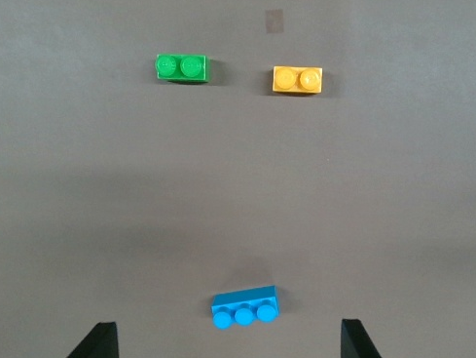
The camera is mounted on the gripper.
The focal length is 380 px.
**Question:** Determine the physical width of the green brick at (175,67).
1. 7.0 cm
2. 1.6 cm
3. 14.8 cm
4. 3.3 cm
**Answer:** 4

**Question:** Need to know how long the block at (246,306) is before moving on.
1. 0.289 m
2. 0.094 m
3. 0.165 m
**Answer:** 2

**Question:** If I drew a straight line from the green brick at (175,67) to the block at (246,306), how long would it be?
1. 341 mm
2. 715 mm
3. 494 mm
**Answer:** 1

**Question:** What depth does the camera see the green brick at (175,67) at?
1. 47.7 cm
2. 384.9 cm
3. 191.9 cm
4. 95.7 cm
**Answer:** 1

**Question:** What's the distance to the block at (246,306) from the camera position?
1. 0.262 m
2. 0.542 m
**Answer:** 2

